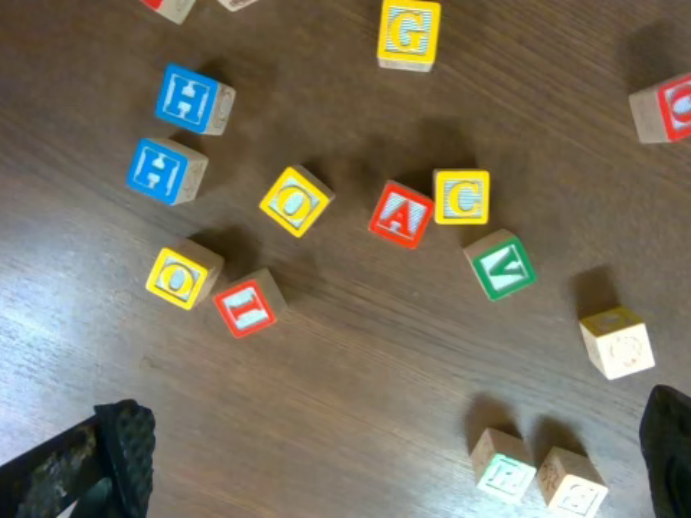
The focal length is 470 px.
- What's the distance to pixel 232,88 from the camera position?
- 28.6 centimetres.
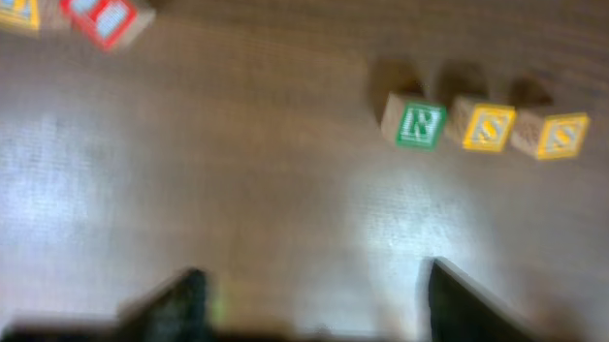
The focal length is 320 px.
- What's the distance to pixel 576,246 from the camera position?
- 31.5 centimetres.
